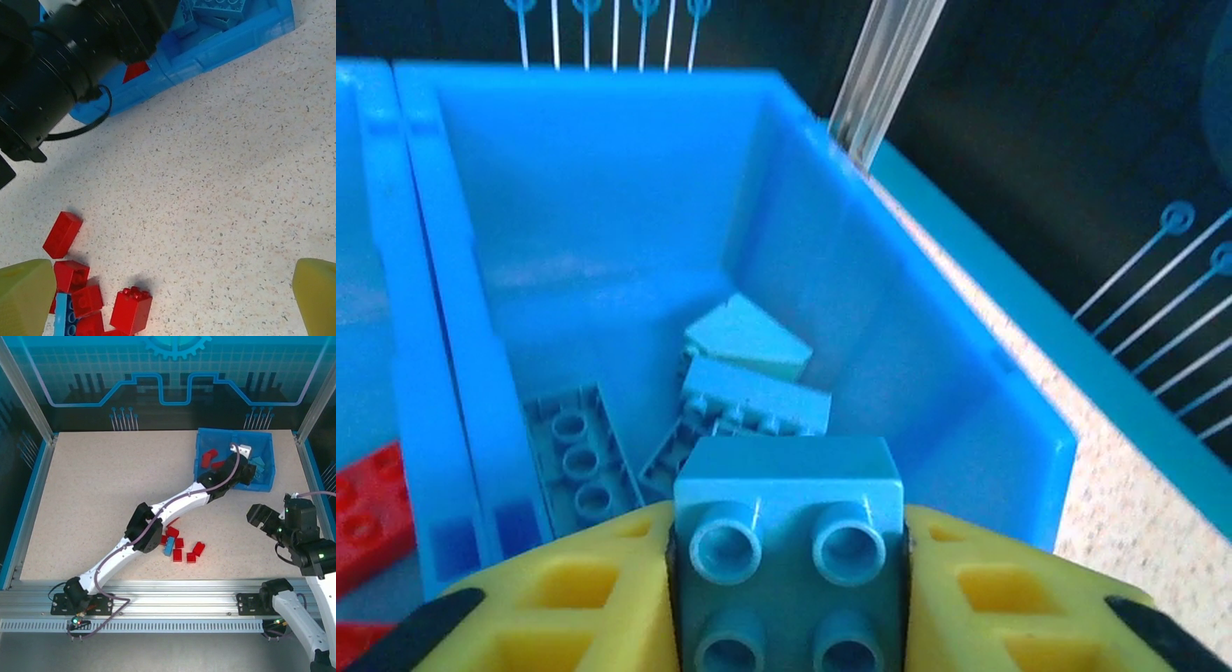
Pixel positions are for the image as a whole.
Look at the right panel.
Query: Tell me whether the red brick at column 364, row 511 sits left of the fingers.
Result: Yes.
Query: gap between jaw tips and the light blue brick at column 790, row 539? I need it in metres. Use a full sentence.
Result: The light blue brick at column 790, row 539 lies roughly 0.019 m from the fingertips.
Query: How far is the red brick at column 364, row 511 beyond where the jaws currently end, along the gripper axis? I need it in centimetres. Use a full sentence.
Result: Projected onto the approach axis, the distance from the fingertips to the red brick at column 364, row 511 comes to 6.1 cm.
